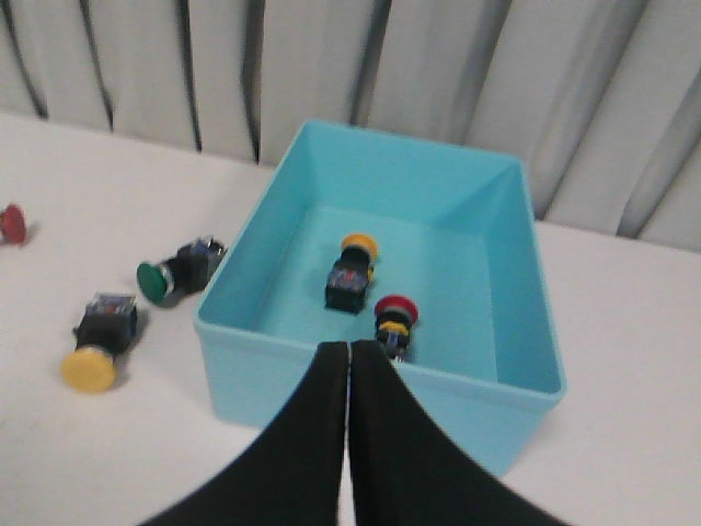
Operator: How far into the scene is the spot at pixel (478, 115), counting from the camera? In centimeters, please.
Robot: 58.4 centimeters
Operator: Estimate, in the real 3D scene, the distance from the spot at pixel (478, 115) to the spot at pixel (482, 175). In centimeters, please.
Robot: 6.6 centimeters
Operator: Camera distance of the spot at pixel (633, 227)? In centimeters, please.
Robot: 65.9 centimeters
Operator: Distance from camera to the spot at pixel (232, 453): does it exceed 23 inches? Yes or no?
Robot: no
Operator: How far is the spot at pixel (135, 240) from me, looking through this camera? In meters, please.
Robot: 0.556 meters
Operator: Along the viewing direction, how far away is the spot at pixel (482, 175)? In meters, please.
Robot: 0.578 meters
